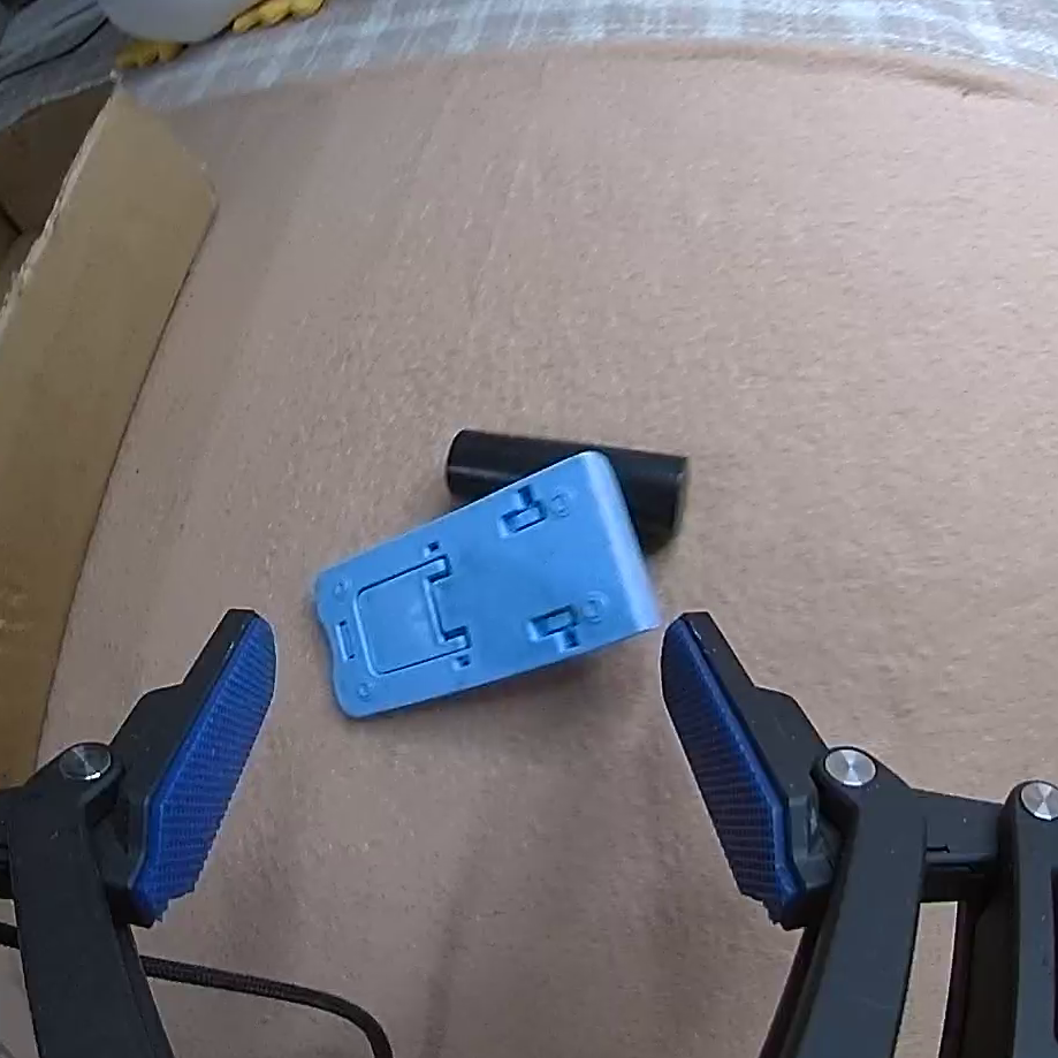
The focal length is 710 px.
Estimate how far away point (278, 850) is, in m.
0.15
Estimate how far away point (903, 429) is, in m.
0.14
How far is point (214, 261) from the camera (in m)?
0.24
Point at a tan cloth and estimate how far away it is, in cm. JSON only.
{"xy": [922, 281], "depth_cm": 14.6}
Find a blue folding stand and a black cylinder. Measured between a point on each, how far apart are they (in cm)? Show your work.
Blue folding stand: pixel (486, 599), depth ~ 14.2 cm
Black cylinder: pixel (652, 489), depth ~ 13.9 cm
Difference in the image plane ~ 4.0 cm
Depth difference = 14.2 - 13.9 = 0.3 cm
Total distance = sqrt(difference in the image plane**2 + depth difference**2) = sqrt(4.0**2 + 0.3**2) = 4.0 cm
